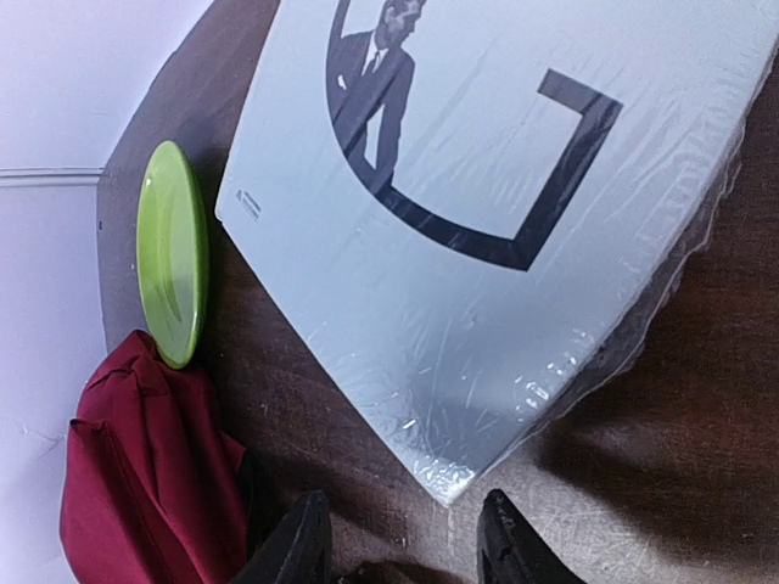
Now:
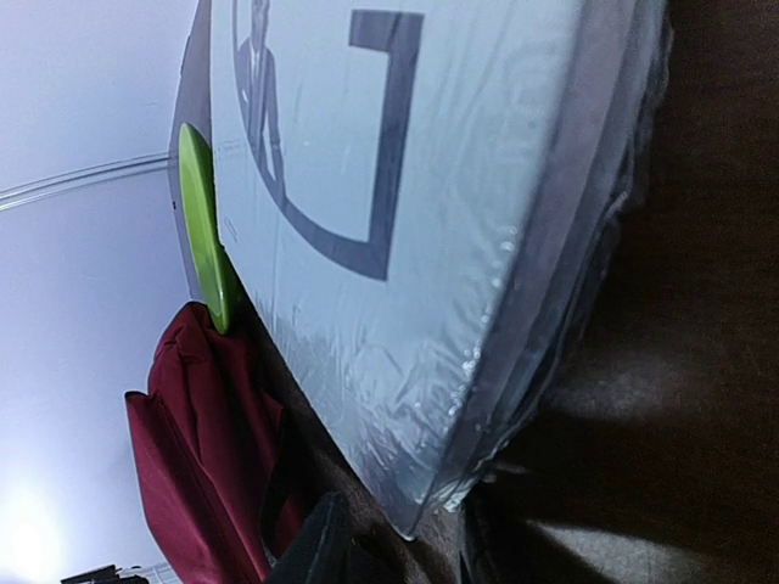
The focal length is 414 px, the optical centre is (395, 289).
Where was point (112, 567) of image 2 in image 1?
out of view
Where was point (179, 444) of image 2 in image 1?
[128, 483]
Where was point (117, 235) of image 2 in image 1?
[35, 247]
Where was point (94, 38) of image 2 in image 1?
[80, 27]
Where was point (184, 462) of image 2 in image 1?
[134, 503]
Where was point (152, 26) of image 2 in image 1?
[142, 30]
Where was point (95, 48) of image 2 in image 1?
[76, 38]
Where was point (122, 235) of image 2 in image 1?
[40, 247]
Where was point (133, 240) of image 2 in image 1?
[50, 255]
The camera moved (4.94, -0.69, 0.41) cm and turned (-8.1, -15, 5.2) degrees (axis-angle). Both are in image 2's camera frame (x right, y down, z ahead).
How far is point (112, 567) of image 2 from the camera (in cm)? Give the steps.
Match in image 1: out of view, so can't triangulate
Estimated depth ≈ 54.7 cm
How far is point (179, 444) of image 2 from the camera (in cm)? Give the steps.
Match in image 1: (128, 483)
Lens distortion: too large to triangulate
Estimated depth ≈ 22.8 cm
